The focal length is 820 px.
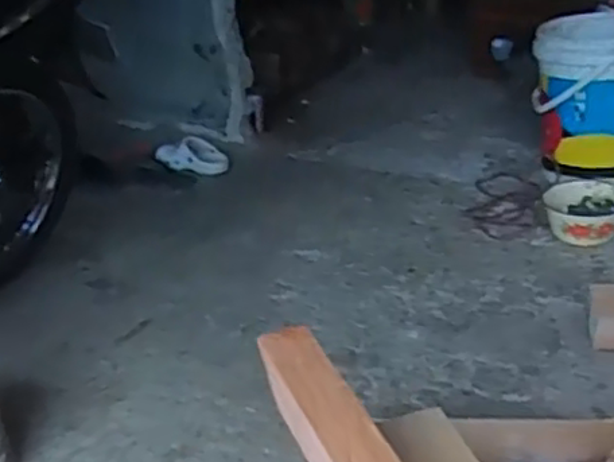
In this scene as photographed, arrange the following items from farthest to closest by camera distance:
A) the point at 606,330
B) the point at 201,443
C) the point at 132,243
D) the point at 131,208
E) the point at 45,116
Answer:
the point at 131,208
the point at 132,243
the point at 45,116
the point at 606,330
the point at 201,443

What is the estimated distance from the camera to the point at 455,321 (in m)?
1.566

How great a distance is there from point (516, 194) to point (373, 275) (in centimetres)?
47.7

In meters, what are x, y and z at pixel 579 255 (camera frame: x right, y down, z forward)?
(0.570, 0.051, 1.706)

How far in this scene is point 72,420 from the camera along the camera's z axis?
137.0 cm

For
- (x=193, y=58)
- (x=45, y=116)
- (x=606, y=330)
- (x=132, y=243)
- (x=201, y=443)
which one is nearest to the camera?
(x=201, y=443)

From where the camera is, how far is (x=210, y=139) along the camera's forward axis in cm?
245.1

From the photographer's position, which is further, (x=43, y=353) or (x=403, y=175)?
(x=403, y=175)

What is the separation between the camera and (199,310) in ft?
5.422

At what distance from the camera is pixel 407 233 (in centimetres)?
186.8

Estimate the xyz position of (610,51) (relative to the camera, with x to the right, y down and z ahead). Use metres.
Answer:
(0.682, -0.401, 1.861)

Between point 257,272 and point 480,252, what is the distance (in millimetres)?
484

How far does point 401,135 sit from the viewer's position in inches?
95.30

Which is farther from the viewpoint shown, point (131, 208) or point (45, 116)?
point (131, 208)

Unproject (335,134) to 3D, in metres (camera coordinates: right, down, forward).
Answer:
(0.089, -0.297, 2.538)

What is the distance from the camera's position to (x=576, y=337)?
4.836 ft

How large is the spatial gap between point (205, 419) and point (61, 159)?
77.8 centimetres

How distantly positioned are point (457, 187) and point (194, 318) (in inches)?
31.94

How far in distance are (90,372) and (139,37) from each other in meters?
1.369

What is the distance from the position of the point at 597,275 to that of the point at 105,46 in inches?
43.95

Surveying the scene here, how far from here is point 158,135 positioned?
2424mm

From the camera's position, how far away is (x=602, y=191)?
1.781 metres
